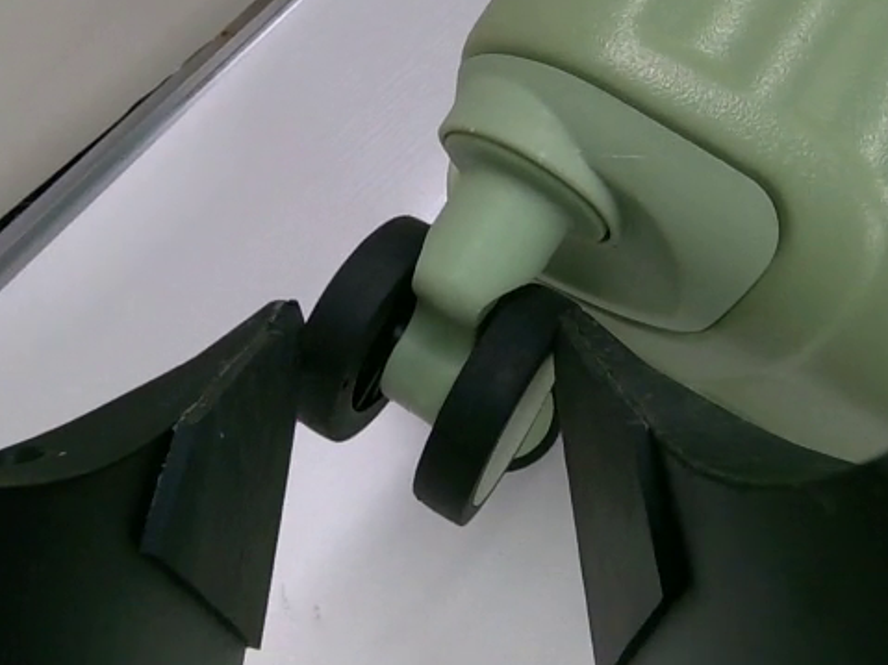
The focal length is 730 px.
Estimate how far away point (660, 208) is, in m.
0.14
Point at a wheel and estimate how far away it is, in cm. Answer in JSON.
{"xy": [481, 408], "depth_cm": 13.7}
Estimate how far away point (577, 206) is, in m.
0.14
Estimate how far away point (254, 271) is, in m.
0.38
